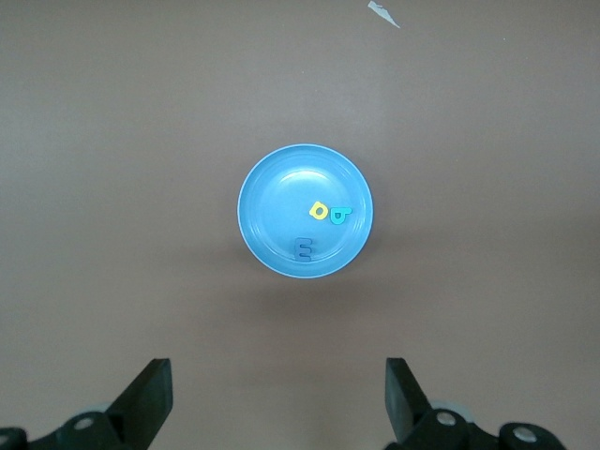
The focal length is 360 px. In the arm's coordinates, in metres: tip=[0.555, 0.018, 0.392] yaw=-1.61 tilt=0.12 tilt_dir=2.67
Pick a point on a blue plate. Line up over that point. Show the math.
Blue plate: pixel (305, 203)
Spot straight below the gripper: (308, 219)
Gap right in the image ≈ -0.005 m
Gap up in the image ≈ 0.024 m
Image right, in the arm's axes = (cos(yaw), sin(yaw)) = (cos(-1.61), sin(-1.61)) = (-0.039, -0.999)
Image up, in the arm's axes = (-sin(yaw), cos(yaw)) = (0.999, -0.039)
Move = gap right * image right + gap up * image up = -0.005 * (-0.039, -0.999) + 0.024 * (0.999, -0.039) = (0.024, 0.004) m
Goal = tip + move = (0.555, 0.018) + (0.024, 0.004) = (0.579, 0.022) m
Length of the move = sqrt(0.024^2 + 0.004^2) = 0.024 m
Lined up already (within 0.02 m)? 0.024 >= 0.02, so no
